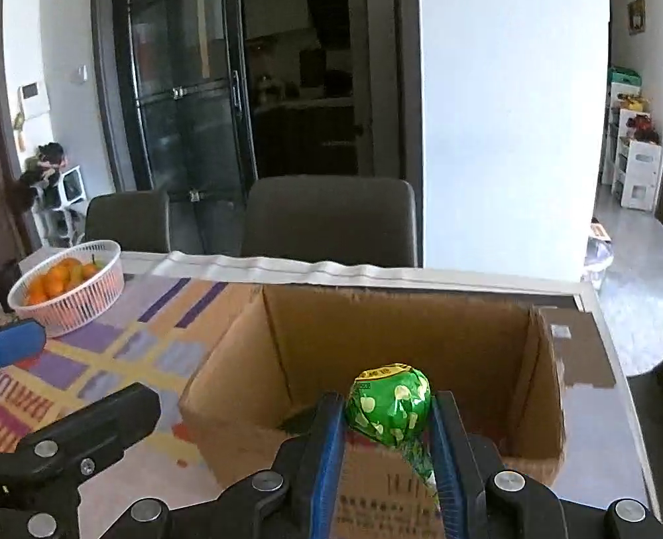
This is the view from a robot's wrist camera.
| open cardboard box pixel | (394, 348) |
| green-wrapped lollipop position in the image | (391, 401) |
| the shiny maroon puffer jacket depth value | Not visible |
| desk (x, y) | (606, 440) |
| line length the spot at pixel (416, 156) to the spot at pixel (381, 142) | 0.268 metres |
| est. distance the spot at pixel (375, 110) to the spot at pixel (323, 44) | 2.223 metres |
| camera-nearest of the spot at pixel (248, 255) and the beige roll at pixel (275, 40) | No beige roll visible |
